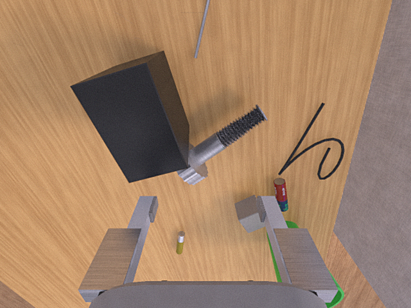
Question: In this picture, how far from the camera is the bolt located at [218, 145]?
A. 9 cm
B. 44 cm
C. 20 cm
Answer: C. 20 cm

Question: Pick the farther one: the battery located at [281, 194] or the box located at [139, 116].
A. the battery
B. the box
Answer: A. the battery

Question: Compute the depth difference, the spot at pixel [388, 37] minus the spot at pixel [69, 64].
A. 25 cm
B. 37 cm
C. 17 cm
Answer: B. 37 cm

Question: For this image, is the camera closer to the spot at pixel [163, 164] or not, when compared with the spot at pixel [316, 186]?
A. No
B. Yes
Answer: B. Yes

Question: Checking: how far is the block located at [248, 214] from my camera right now?
A. 26 cm
B. 49 cm
Answer: A. 26 cm

Question: camera to the spot at pixel [112, 171] distance pls
A. 25 cm
B. 5 cm
C. 15 cm
D. 9 cm
Answer: A. 25 cm

